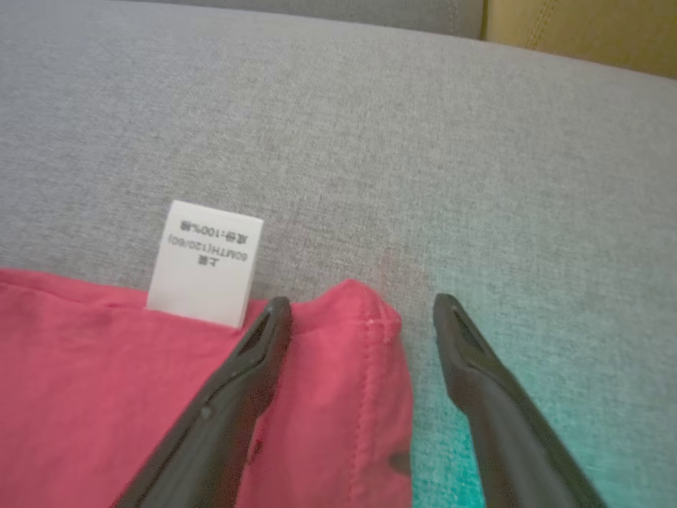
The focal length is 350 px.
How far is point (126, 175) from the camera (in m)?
0.131
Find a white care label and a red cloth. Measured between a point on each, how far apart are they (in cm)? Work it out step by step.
White care label: pixel (210, 240), depth: about 9.8 cm
Red cloth: pixel (51, 374), depth: about 9.4 cm
Offset across the image: about 5.6 cm
Depth offset = 9.8 - 9.4 = 0.4 cm
Total distance = sqrt(offset across the image^2 + depth offset^2) = sqrt(5.6^2 + 0.4^2) = 5.6 cm
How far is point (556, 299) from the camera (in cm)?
11.6
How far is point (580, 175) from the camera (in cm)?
14.5
